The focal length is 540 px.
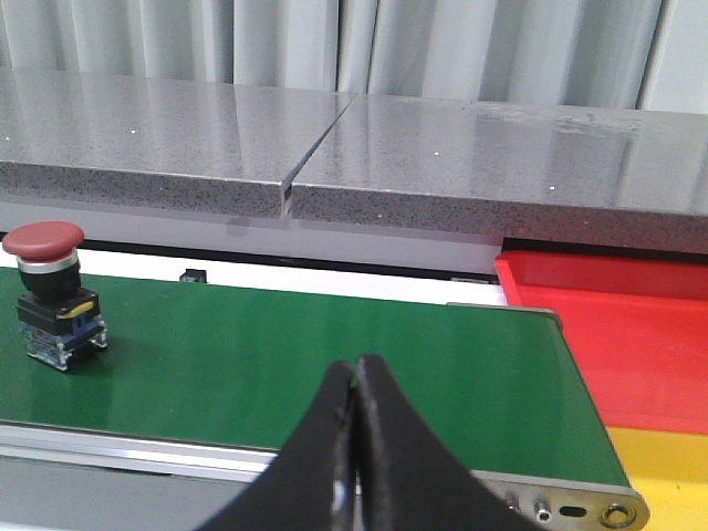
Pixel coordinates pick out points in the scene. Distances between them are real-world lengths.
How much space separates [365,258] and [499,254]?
13.8cm

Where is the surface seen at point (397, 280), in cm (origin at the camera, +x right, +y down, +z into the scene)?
(4.9, 2.9, 56.5)

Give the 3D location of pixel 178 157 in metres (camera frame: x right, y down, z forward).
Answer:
(-0.187, -0.103, 0.595)

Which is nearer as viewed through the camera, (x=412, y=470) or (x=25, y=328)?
(x=412, y=470)

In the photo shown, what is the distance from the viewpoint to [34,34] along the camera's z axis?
1.16 m

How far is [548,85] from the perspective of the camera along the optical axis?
1.07 meters

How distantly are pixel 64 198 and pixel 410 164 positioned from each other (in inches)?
14.61

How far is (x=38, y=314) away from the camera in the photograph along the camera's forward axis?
291 millimetres

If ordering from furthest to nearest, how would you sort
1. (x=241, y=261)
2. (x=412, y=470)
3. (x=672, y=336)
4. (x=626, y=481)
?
(x=241, y=261) > (x=672, y=336) > (x=626, y=481) > (x=412, y=470)

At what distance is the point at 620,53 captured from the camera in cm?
103.4

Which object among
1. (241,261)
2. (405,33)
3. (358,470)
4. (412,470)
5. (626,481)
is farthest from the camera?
(405,33)

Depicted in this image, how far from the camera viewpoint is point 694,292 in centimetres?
54.1

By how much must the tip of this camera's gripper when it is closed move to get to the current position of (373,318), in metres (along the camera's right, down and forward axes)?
(0.012, 0.012, 0.249)

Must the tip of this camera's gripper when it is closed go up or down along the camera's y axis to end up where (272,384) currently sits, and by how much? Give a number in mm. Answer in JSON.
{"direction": "down", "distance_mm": 40}

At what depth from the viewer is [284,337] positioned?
13.38 inches

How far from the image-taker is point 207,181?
0.54 m

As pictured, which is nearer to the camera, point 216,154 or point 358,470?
point 358,470

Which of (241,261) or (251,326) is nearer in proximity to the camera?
(251,326)

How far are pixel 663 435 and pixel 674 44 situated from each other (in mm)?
923

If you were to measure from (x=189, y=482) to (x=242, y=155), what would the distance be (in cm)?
41.7

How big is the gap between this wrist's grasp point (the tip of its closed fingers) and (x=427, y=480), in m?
0.05

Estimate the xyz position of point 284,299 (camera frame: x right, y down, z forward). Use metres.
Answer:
(-0.046, 0.033, 0.382)

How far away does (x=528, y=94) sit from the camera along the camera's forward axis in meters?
1.09

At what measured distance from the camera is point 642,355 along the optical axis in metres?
0.46

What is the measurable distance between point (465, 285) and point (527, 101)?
0.67 metres

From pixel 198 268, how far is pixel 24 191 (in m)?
0.20

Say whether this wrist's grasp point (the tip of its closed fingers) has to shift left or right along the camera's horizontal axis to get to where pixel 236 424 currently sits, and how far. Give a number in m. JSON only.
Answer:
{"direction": "left", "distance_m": 0.060}
